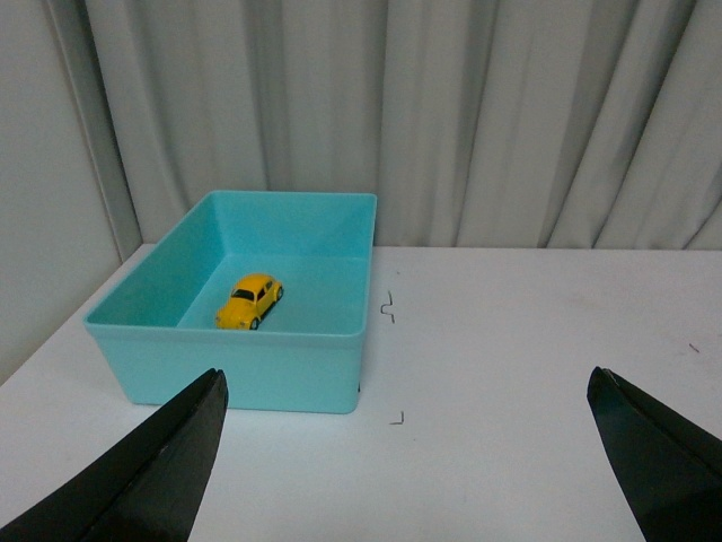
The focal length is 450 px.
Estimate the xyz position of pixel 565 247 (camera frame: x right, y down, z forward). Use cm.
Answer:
(32.2, -4.7, 70.3)

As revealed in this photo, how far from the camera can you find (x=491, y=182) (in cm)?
61.7

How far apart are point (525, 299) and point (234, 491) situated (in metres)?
0.42

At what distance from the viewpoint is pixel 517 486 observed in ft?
1.19

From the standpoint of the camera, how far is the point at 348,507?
343mm

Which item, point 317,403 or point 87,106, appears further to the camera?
point 87,106

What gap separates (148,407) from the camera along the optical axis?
0.43 meters

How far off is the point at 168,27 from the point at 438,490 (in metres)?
0.58

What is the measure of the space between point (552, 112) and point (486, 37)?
0.12 m

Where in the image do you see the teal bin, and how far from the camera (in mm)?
(339, 338), 356 mm

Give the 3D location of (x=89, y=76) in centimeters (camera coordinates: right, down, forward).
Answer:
(-34.3, -25.4, 56.4)

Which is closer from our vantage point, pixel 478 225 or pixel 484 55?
pixel 484 55

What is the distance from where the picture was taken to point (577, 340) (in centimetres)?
52.2

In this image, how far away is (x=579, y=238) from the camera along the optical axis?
0.67 m

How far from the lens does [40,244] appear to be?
51.5 centimetres

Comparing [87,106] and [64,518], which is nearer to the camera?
[64,518]

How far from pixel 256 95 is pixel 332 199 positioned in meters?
0.16

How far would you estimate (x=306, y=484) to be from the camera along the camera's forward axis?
0.36 metres
